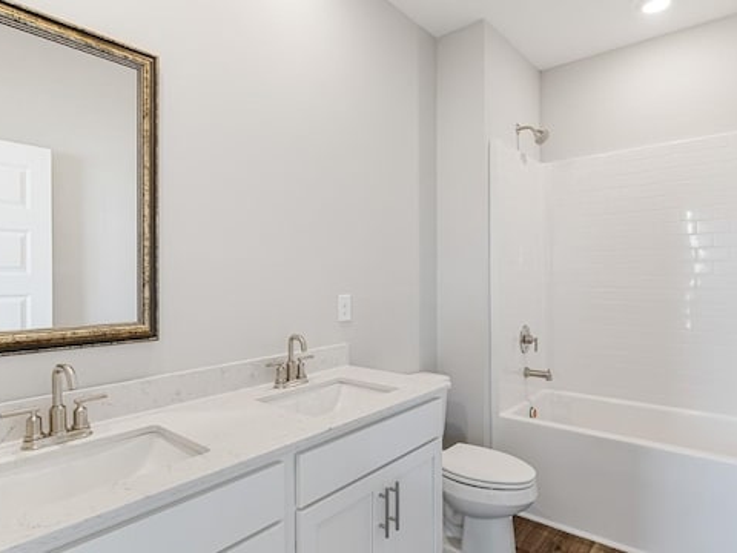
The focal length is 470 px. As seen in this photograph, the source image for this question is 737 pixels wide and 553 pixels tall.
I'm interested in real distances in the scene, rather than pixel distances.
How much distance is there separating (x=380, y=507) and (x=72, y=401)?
0.90m

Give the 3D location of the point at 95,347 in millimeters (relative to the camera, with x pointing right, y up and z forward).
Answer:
(-747, -196, 1298)

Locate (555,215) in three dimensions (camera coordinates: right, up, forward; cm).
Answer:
(123, 40, 310)

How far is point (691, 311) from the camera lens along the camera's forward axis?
8.57 feet

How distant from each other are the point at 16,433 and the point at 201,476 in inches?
21.9

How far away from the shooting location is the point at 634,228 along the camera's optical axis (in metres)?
2.80

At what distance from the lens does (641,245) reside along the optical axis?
109 inches

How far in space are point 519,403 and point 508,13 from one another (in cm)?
210

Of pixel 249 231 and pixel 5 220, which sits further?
pixel 249 231

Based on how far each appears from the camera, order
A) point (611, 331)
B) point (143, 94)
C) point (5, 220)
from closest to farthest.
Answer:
point (5, 220), point (143, 94), point (611, 331)

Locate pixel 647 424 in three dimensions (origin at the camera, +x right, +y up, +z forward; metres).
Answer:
(1.60, -0.85, 2.71)

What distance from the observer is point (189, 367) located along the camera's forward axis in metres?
1.50

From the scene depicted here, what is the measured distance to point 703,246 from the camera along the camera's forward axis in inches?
102

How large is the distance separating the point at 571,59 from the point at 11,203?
308cm

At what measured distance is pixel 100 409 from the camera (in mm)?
1271

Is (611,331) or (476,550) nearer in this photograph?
(476,550)

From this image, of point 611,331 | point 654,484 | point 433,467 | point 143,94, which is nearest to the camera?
point 143,94

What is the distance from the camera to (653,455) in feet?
6.84

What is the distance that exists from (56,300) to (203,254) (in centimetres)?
44

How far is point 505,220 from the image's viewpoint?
2589 millimetres

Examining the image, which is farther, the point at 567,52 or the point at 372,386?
the point at 567,52

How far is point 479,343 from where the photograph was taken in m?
2.47

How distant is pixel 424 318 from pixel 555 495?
1.07 metres
